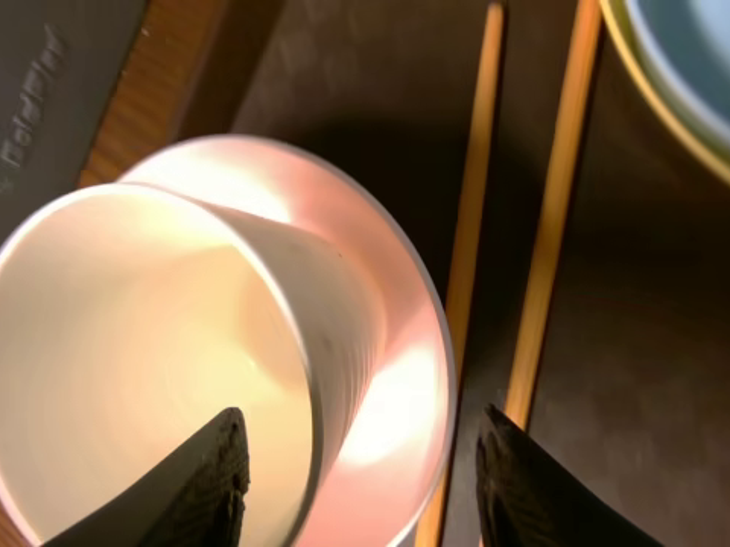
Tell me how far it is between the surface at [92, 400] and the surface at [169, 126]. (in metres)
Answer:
Measured in 3D, the distance from the surface at [92, 400] to the surface at [169, 126] is 0.108 metres.
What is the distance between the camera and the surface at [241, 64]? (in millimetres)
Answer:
The estimated depth of the surface at [241, 64] from the camera is 173 millimetres.
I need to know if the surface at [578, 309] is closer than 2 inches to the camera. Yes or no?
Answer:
no
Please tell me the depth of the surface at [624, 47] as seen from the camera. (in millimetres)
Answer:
From the lens, the surface at [624, 47] is about 133 millimetres away.
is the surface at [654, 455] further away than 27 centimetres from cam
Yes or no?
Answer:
no
